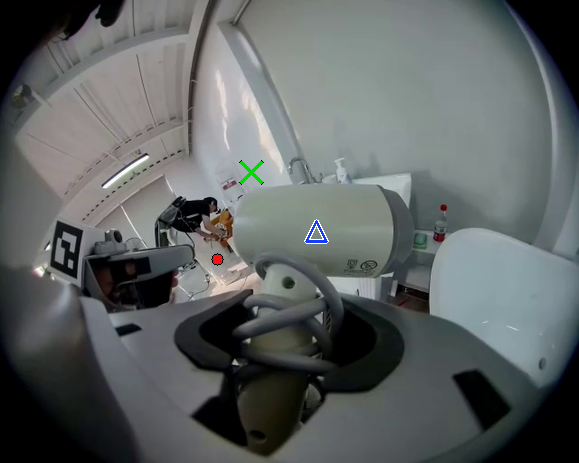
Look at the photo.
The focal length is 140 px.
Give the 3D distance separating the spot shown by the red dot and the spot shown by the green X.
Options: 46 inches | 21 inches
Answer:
46 inches
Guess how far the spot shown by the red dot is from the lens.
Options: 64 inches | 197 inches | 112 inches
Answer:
64 inches
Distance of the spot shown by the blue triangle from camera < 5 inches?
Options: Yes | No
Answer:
Yes
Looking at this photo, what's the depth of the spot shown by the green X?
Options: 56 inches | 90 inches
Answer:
56 inches
